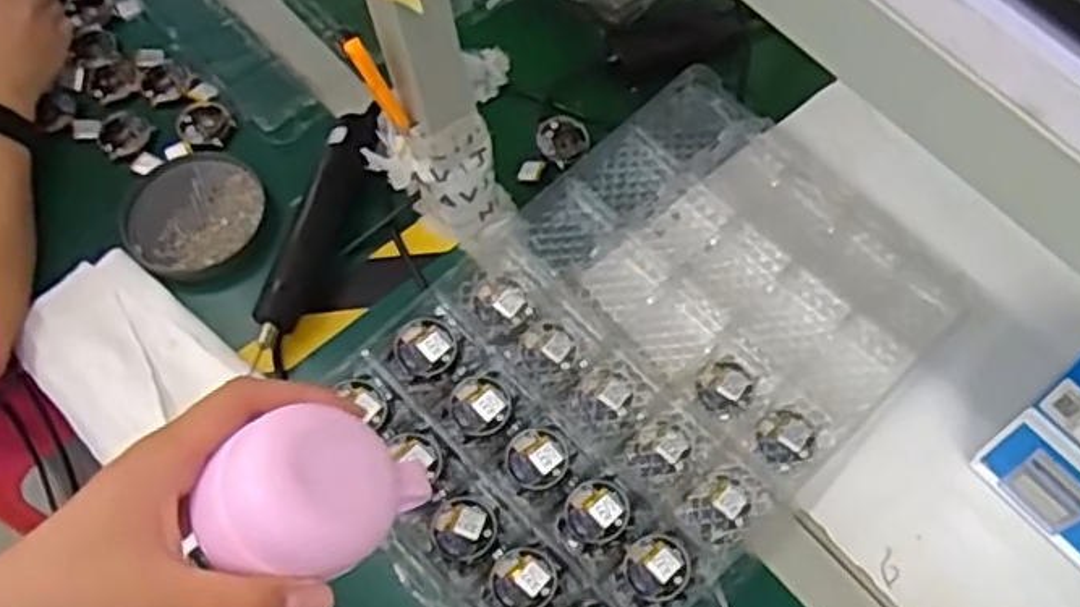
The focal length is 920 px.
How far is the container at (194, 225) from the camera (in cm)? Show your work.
Edge pixels: (124, 216), (266, 216)
True size: about 11.7 cm
Size in pixels = 266 - 124 = 142 px
Distance = focal length * true size / size in pixels = 920 * 11.7 / 142 = 75.8 cm
